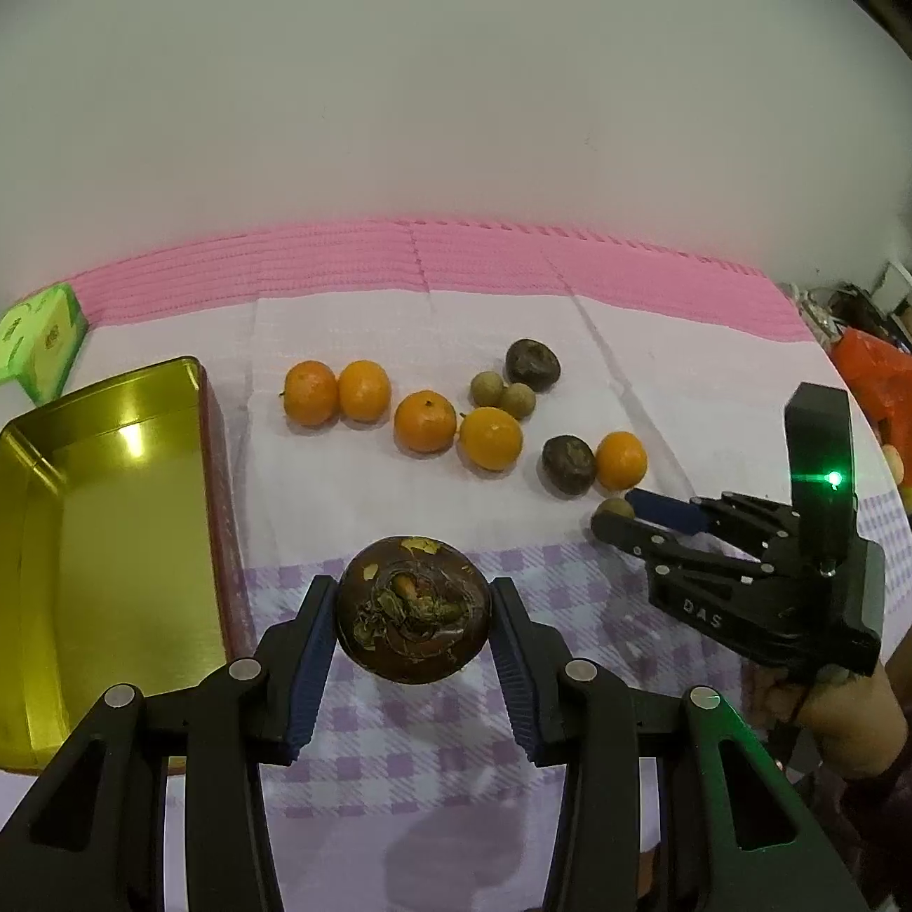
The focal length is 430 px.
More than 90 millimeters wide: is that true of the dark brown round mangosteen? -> No.
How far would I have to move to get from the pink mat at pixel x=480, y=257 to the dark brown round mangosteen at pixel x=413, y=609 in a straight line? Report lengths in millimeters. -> Just about 410 millimeters.
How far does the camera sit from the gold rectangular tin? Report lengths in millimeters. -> Looks like 233 millimeters.
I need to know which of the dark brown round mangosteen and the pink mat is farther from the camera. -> My answer is the pink mat.
